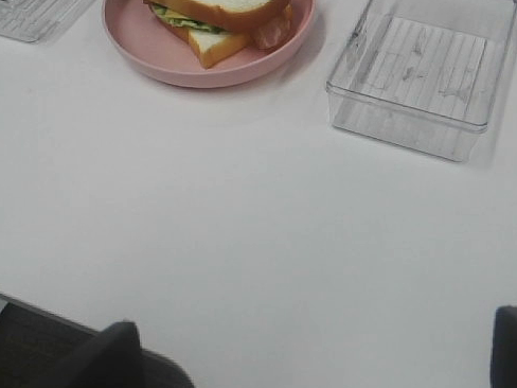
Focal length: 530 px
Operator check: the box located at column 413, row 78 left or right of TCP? right
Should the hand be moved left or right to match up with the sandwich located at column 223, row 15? left
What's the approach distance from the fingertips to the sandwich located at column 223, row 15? 0.405 metres
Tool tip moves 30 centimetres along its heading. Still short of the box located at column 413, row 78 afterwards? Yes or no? yes
